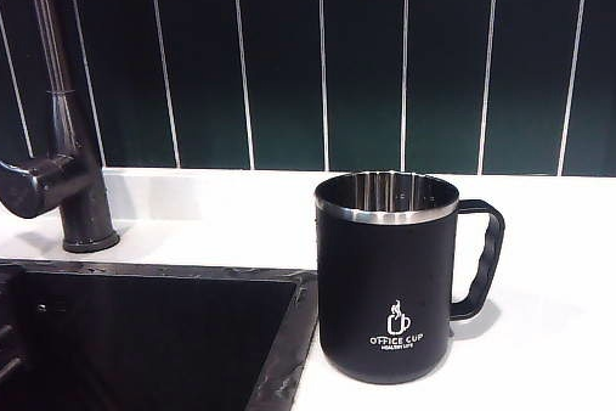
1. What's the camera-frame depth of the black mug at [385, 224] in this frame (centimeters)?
The depth is 28.7 centimeters.
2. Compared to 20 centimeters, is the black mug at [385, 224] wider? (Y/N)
N
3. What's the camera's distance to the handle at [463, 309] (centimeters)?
Roughly 35.9 centimeters.
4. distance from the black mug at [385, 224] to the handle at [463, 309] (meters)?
Around 0.104 meters.
